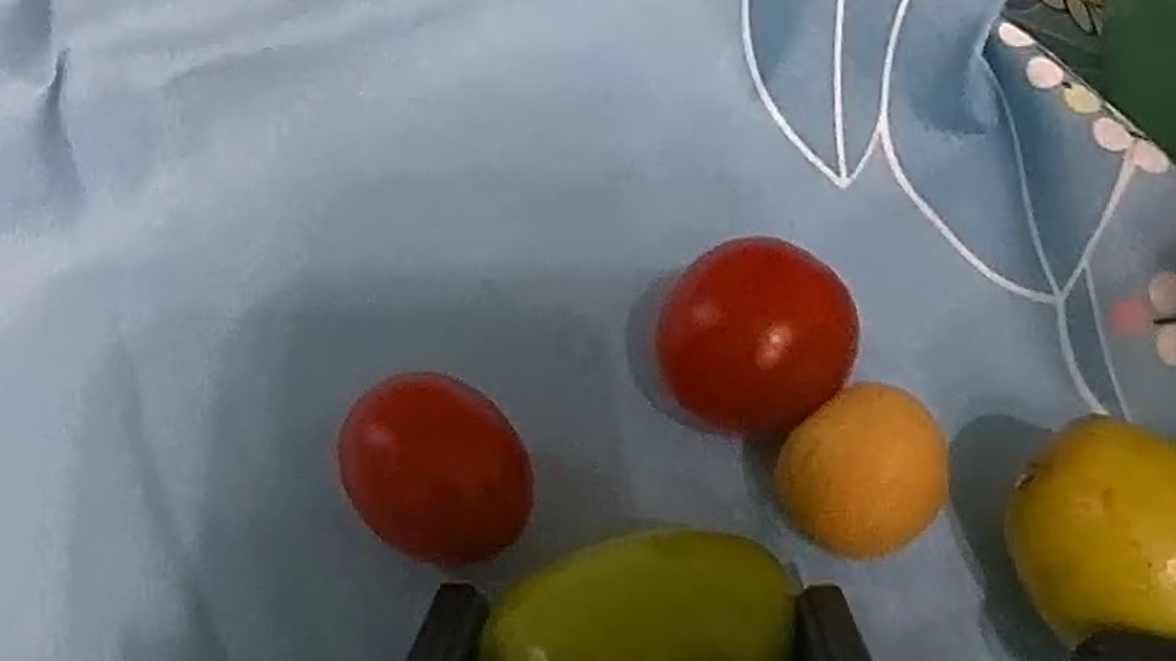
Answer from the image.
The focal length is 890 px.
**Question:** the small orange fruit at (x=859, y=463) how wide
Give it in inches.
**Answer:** ~1.0 inches

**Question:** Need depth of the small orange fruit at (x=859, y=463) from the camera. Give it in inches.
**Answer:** ~4.8 inches

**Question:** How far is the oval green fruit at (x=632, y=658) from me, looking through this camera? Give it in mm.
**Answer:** ~98 millimeters

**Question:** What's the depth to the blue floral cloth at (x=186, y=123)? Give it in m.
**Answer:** ~0.153 meters

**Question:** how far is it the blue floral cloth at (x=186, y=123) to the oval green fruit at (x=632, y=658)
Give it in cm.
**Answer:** ~13.5 centimeters

